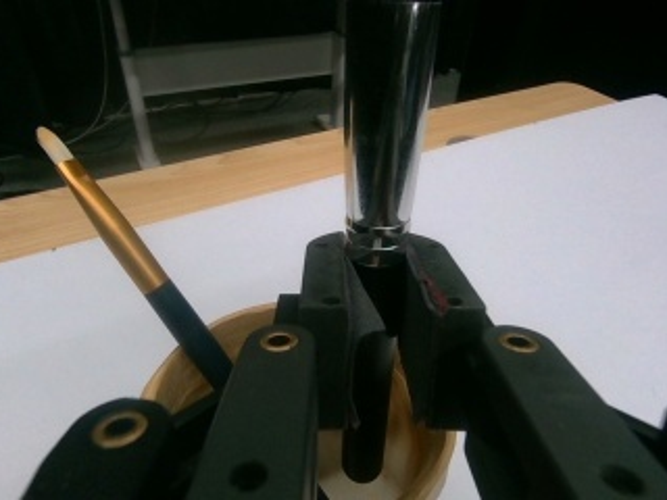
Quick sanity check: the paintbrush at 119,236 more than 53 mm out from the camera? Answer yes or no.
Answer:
yes
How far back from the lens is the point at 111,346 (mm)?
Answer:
The camera is 207 mm from the point at 111,346.
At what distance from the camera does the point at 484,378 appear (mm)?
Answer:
Depth: 68 mm.
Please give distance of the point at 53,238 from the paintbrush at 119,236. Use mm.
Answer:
Best guess: 225 mm.
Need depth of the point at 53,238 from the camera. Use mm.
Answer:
That's 282 mm.
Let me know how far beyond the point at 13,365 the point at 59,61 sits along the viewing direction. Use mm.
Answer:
The gap is 1157 mm.
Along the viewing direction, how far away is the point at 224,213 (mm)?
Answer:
Roughly 287 mm.
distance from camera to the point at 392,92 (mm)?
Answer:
That's 78 mm.
